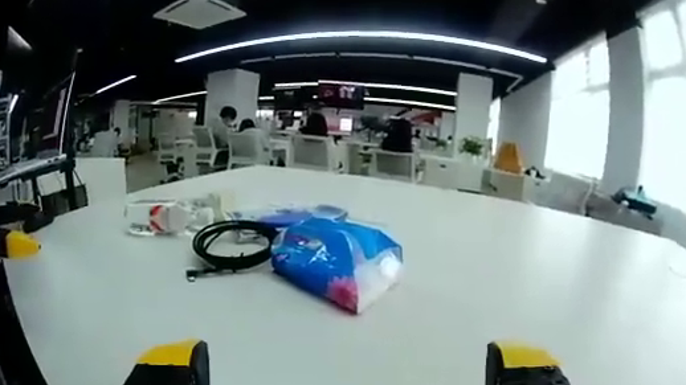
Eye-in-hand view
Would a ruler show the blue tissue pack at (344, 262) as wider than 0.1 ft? yep
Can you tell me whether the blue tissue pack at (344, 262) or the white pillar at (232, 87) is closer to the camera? the blue tissue pack
